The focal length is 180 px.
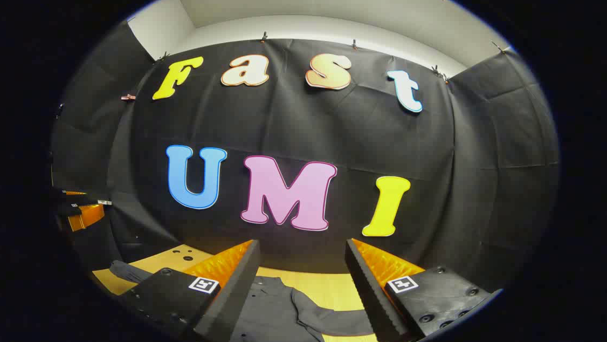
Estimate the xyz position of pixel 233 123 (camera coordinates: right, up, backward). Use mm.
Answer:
(-281, 218, -633)

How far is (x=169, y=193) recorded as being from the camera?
0.61 m

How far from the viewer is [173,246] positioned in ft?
2.19

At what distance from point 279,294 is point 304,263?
22.7cm

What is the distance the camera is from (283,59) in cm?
62.7

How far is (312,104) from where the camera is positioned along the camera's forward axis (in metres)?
0.63

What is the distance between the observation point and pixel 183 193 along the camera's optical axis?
0.61 meters

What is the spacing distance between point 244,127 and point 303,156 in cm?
26.8

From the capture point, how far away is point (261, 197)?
646 millimetres

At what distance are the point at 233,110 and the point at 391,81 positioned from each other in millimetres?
725

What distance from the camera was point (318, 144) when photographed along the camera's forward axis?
0.64 metres

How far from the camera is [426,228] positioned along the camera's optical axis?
648 millimetres

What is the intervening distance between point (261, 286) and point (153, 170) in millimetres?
758

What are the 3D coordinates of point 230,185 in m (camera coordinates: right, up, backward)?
(-0.292, -0.069, -0.647)

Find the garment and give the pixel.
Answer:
[272,314]
